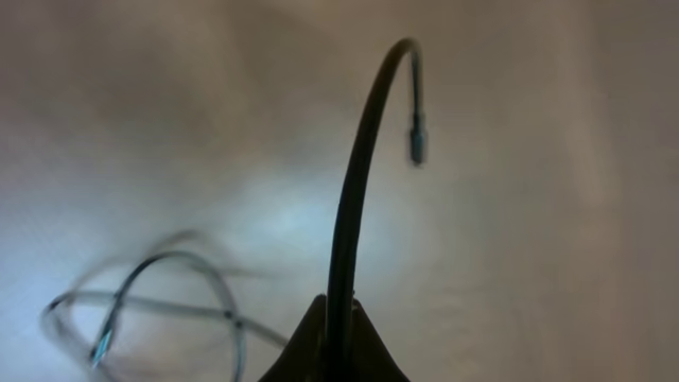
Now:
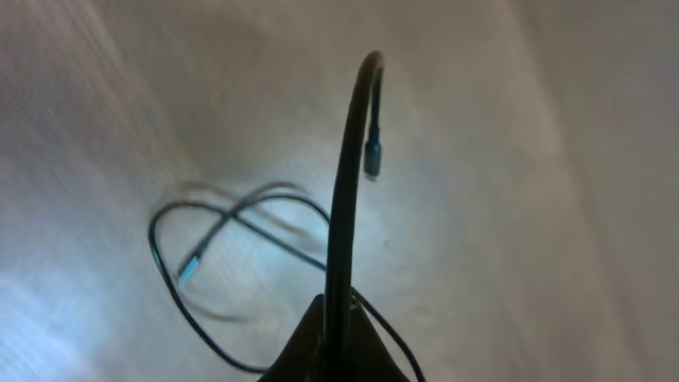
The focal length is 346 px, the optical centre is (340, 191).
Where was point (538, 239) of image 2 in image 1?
[562, 279]
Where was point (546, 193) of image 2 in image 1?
[575, 238]
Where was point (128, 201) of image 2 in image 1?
[210, 203]
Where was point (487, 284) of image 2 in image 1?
[511, 316]
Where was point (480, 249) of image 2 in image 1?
[509, 283]
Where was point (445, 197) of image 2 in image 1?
[485, 231]
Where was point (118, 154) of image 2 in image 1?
[208, 160]
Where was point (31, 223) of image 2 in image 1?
[125, 214]
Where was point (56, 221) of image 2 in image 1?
[146, 214]
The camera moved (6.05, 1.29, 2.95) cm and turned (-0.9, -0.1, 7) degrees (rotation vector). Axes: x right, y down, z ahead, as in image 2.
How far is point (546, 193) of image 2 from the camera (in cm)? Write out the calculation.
Same point in image 1: (575, 238)
Lens distortion: small
With the camera's turn undone = (575, 238) rotated by (0.9, 0.1, -7) degrees = (579, 204)
Disparity in x = 579 - 546 = 33 px
Pixels from centre = 579 - 340 = 239 px
Depth = (focal length * move right - pixels from centre * move ahead) / disparity = (346 * 6.05 - 239 * 2.95) / 33 = (2093.3 - 705.05) / 33 = 1388.25 / 33 = 42.1 cm
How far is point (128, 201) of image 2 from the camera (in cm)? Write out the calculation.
Same point in image 1: (210, 203)
Lens distortion: small
With the camera's turn undone = (210, 203) rotated by (0.9, 0.1, -7) degrees = (213, 213)
Disparity in x = 213 - 128 = 85 px
Pixels from centre = 213 - 340 = -127 px
Depth = (focal length * move right - pixels from centre * move ahead) / disparity = (346 * 6.05 - (-127) * 2.95) / 85 = (2093.3 - (-374.65)) / 85 = 2467.95 / 85 = 29.0 cm
